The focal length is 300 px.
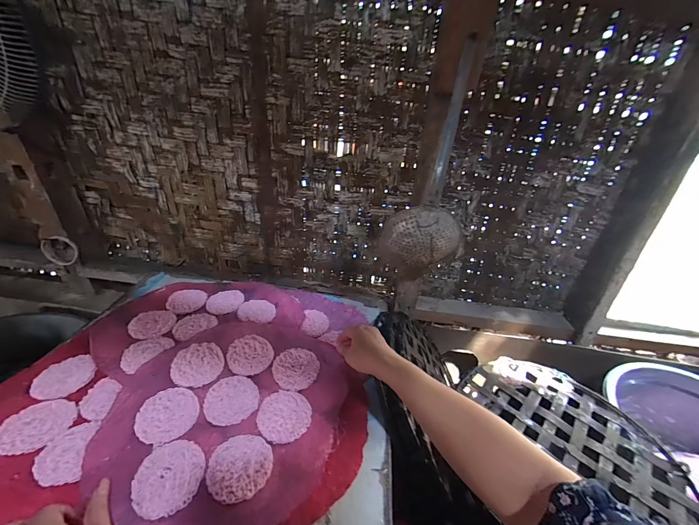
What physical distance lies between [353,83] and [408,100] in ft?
0.42

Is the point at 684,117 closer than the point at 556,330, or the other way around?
the point at 684,117

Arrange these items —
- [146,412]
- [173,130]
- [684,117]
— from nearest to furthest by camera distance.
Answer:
[146,412] < [684,117] < [173,130]

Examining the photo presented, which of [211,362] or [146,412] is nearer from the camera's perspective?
[146,412]

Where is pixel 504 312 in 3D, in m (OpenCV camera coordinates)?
(0.468, 0.151, 0.906)

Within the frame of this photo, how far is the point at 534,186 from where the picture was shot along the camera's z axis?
75.7 cm

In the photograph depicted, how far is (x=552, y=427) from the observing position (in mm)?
523

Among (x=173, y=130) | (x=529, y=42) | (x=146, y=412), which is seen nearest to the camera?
(x=146, y=412)

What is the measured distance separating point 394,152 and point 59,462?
793 mm

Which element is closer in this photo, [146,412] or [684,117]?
[146,412]

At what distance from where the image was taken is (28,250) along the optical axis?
3.201ft

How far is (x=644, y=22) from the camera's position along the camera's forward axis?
581mm

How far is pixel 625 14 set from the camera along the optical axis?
58.4cm

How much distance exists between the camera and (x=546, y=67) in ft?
2.11

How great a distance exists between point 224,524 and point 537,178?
2.927 feet

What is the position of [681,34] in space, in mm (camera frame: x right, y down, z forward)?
(640, -439, 578)

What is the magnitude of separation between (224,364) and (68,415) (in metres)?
0.21

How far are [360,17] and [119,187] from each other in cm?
77.2

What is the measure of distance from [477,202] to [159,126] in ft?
2.73

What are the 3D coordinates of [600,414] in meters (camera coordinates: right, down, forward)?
(0.458, 0.277, 0.547)

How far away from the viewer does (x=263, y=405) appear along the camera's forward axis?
0.46 m

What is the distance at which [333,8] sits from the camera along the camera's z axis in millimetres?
604

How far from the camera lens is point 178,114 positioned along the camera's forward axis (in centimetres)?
73.0
